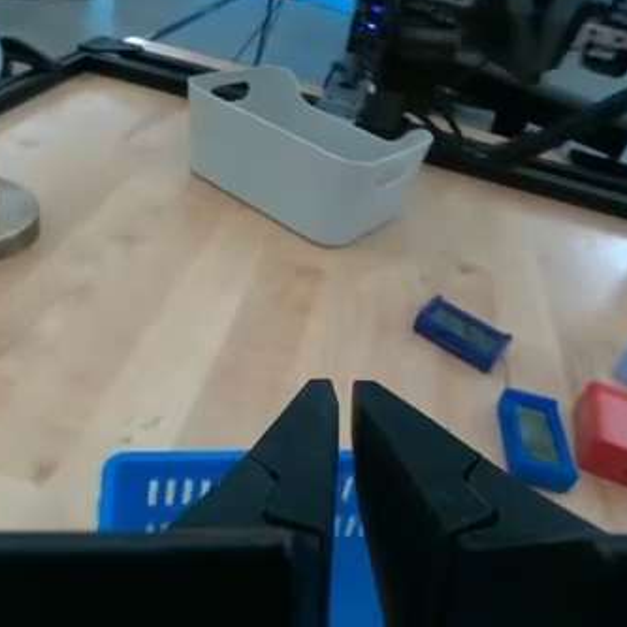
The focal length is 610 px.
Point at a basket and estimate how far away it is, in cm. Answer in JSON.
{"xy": [324, 176], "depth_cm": 47.8}
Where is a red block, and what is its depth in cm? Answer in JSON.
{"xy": [622, 441], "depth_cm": 34.8}
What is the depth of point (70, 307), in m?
0.391
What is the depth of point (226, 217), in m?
0.525
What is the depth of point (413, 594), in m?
0.073
